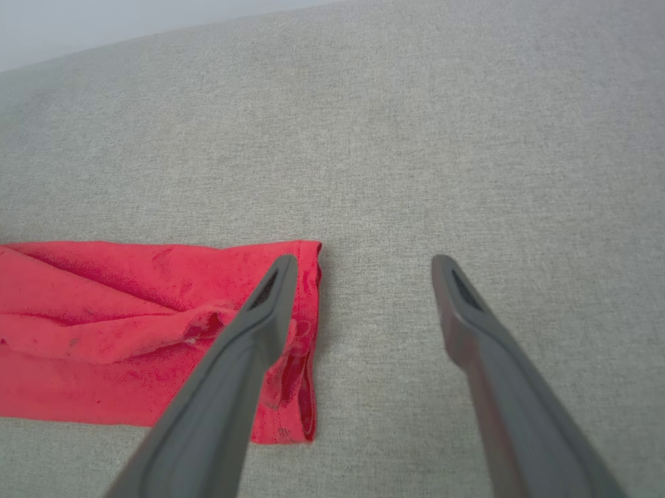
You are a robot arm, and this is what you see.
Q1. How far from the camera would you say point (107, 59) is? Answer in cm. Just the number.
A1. 42.5

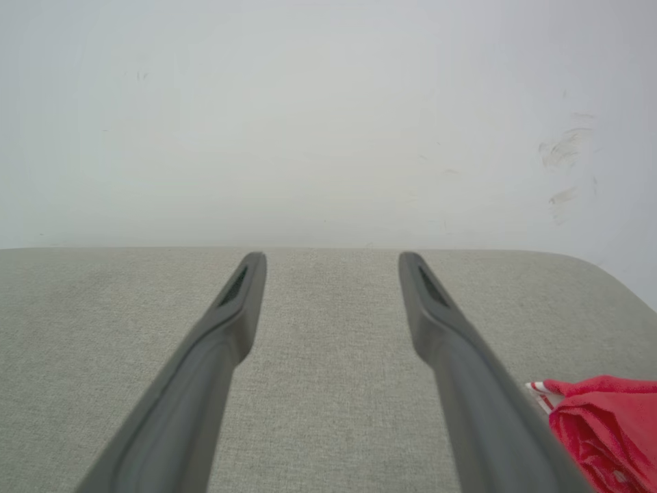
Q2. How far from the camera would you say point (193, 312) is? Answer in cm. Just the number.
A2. 37.3

